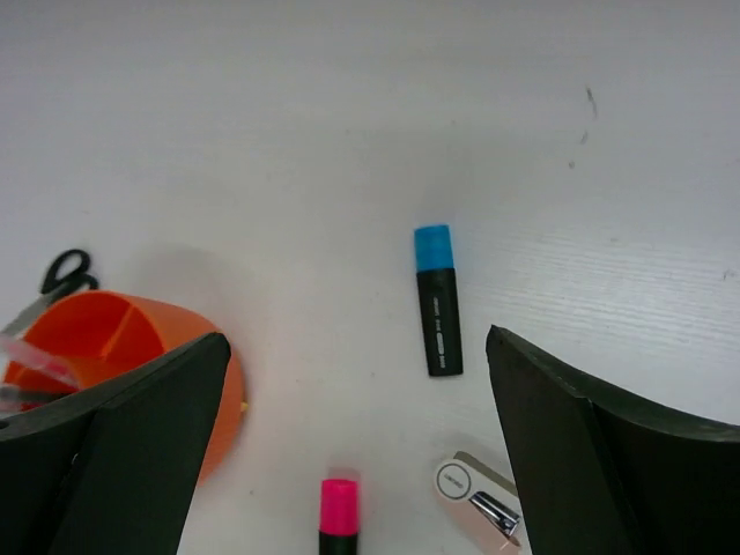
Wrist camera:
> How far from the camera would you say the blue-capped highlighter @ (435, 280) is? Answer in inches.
about 12.3 inches
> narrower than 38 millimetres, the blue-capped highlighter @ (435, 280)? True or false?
true
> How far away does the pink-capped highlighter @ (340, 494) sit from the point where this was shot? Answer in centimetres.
about 30.6 centimetres
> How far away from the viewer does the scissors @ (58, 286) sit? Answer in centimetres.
about 43.4 centimetres
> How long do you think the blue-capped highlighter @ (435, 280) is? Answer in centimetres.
about 10.3 centimetres
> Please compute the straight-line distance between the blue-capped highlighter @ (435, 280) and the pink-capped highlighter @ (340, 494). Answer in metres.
about 0.158 metres
